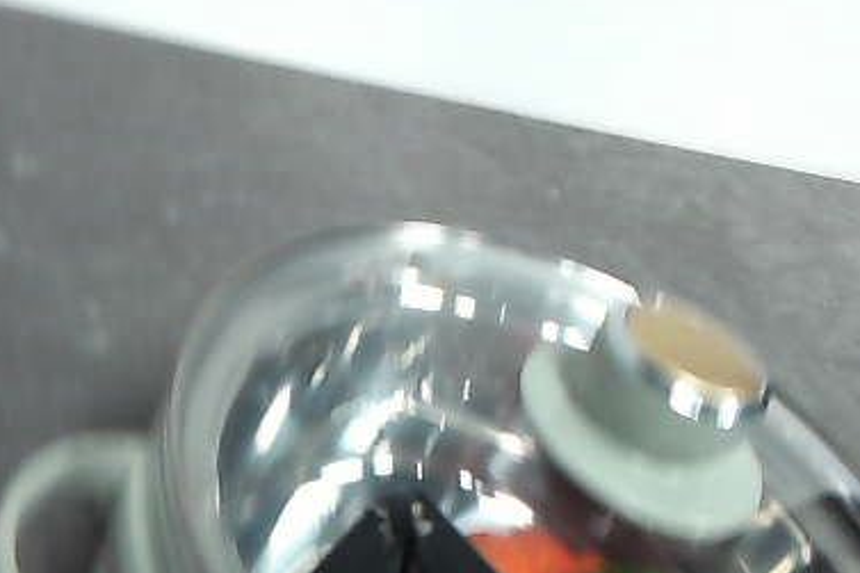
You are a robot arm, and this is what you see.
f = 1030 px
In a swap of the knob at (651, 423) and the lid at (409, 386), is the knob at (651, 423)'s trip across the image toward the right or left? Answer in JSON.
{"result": "left"}
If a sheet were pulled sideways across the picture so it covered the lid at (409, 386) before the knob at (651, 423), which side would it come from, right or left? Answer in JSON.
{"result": "left"}
